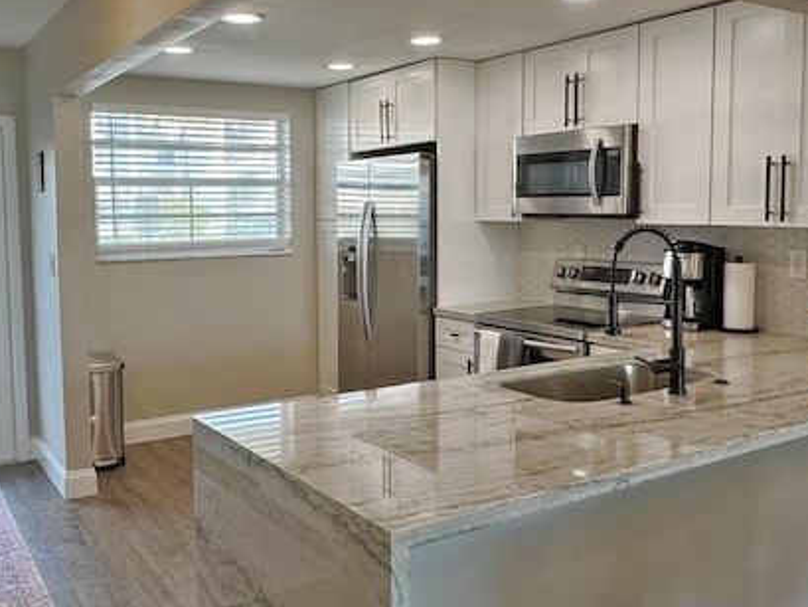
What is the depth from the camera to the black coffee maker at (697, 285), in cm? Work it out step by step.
Edge pixels: (700, 241), (700, 330)
True span parallel to the image plane ≈ 39.8 cm
Span in the image = 330 − 241 = 89 px
Focal length ≈ 800 px
Distance = focal length × true span ÷ span in the image = 800 × 39.8 ÷ 89 = 357.8 cm
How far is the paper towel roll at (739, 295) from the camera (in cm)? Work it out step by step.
Edge pixels: (740, 260), (739, 332)
True span parallel to the image plane ≈ 31.3 cm
Span in the image = √((740 − 739)² + (332 − 260)²) = 72 px
Distance = focal length × true span ÷ span in the image = 800 × 31.3 ÷ 72 = 347.8 cm
